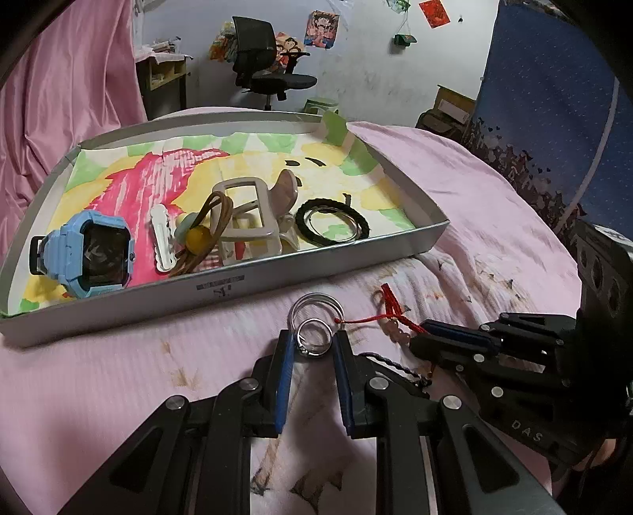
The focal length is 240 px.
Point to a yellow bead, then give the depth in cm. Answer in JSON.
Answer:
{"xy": [198, 238], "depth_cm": 12.9}

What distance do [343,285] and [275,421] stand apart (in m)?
0.099

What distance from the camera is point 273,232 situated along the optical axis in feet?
0.405

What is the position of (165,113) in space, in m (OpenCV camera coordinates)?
(-1.157, -1.267, 1.326)

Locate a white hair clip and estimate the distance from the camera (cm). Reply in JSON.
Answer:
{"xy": [164, 238], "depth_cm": 13.4}

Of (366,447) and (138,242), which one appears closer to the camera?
(366,447)

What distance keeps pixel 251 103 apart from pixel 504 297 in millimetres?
2093

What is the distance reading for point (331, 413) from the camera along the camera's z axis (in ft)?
0.309

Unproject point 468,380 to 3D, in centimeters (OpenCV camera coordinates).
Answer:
(8.6, 5.8, 10.6)

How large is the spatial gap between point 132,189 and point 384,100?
2.467 m

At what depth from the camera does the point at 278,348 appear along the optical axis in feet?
0.327

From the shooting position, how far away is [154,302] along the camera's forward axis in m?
0.096

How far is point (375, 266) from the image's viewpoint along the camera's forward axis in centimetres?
16.8

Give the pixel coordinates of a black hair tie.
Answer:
(332,220)

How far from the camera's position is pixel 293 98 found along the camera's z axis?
1.603 meters

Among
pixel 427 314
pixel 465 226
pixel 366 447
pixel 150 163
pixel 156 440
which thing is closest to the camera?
pixel 156 440

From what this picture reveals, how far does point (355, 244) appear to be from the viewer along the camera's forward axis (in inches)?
5.09

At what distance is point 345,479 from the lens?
7.2 centimetres

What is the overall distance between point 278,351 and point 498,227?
34.4cm

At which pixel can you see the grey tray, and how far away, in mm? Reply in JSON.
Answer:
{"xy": [277, 273], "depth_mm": 123}

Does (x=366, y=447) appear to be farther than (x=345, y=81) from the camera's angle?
No

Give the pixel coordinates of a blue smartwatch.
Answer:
[91,254]
